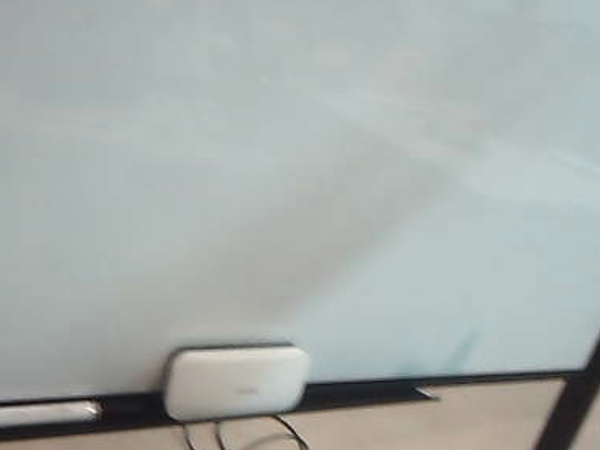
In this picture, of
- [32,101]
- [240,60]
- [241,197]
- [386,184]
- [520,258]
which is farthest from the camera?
[520,258]

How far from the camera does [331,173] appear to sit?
23.38 inches

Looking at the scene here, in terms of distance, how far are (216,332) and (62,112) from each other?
0.749 feet

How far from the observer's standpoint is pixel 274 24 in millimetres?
517

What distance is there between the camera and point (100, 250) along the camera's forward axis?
20.67 inches

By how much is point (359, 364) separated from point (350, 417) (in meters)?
1.252

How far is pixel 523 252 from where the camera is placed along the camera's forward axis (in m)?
0.755

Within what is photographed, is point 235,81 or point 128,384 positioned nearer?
point 235,81

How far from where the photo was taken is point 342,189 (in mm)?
606

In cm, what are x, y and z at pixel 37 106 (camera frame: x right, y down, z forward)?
(-16.9, -7.6, 46.5)

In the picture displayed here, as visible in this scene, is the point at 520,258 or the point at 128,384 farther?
the point at 520,258

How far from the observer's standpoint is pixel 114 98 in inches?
19.10

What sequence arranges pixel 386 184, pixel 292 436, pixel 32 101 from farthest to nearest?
pixel 292 436 → pixel 386 184 → pixel 32 101

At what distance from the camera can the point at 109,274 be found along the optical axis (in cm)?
53.7

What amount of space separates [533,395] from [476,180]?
6.004ft

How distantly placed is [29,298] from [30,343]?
0.039 m

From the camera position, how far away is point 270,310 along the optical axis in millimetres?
624

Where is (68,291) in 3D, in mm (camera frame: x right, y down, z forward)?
(-170, 49, 527)

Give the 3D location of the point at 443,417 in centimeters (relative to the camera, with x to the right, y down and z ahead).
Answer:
(41.0, 55.2, 202.3)

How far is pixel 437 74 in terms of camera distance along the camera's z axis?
0.604 m

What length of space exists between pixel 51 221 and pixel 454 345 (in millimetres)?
451

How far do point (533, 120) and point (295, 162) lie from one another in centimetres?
25.4

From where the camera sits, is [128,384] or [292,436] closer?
[128,384]
